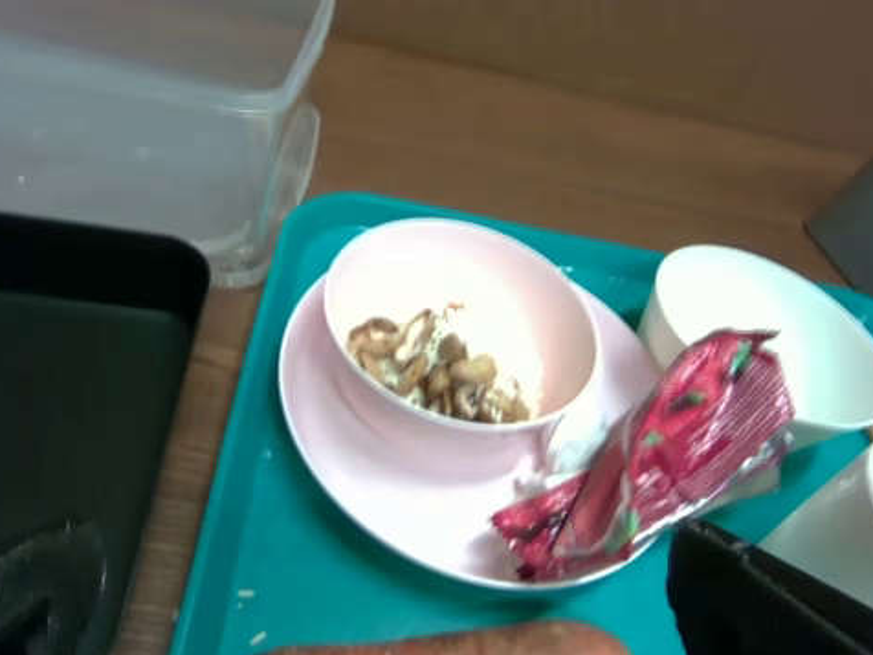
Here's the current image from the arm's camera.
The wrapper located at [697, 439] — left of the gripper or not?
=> No
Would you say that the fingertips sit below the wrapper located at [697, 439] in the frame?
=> Yes.
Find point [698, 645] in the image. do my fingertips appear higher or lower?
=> In the image, the fingertips appear higher than point [698, 645].
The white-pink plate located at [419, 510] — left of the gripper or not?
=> No
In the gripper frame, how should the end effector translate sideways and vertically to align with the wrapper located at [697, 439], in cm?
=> The gripper should go 11.4 cm right and 5.9 cm down.
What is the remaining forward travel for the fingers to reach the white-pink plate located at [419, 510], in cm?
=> I'd say 10.6 cm.
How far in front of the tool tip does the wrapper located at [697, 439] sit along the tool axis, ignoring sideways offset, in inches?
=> 4.2 in forward.
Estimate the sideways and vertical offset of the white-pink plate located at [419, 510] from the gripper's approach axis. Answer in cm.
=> You'd move 1.3 cm right and 9.2 cm down.
